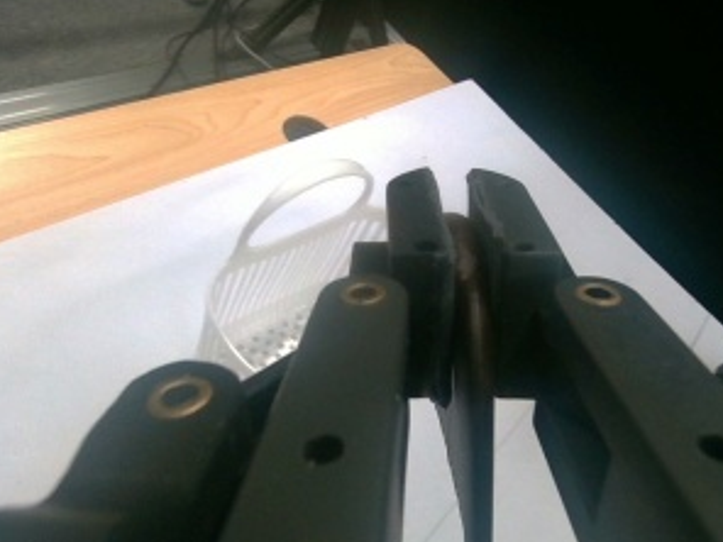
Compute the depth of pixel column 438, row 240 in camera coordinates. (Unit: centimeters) approx. 9.1 cm
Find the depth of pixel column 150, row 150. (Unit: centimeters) approx. 43.9 cm
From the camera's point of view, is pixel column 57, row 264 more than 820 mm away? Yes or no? no
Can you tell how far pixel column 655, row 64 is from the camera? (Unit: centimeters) approx. 97.6 cm
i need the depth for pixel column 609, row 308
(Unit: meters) approx. 0.073 m
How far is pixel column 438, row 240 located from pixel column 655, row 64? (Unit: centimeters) approx. 112.2 cm
